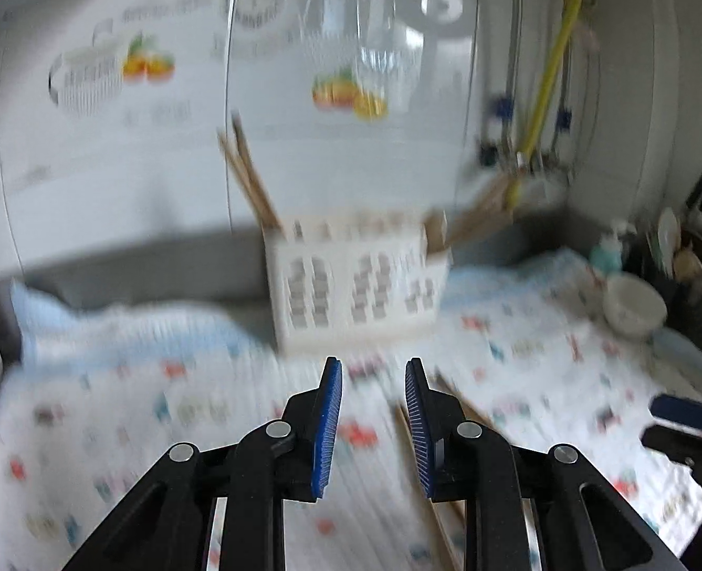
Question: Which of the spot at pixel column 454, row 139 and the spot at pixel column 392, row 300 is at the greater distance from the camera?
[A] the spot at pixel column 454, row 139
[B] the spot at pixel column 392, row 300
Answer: A

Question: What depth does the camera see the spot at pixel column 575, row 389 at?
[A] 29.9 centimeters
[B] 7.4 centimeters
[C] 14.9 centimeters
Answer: A

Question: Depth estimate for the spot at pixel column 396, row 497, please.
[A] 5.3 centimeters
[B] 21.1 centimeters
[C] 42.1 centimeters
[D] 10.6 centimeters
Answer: B

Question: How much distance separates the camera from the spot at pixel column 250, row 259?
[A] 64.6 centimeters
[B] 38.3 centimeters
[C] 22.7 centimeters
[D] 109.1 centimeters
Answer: B

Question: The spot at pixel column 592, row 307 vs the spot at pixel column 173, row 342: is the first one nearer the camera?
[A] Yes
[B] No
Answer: B

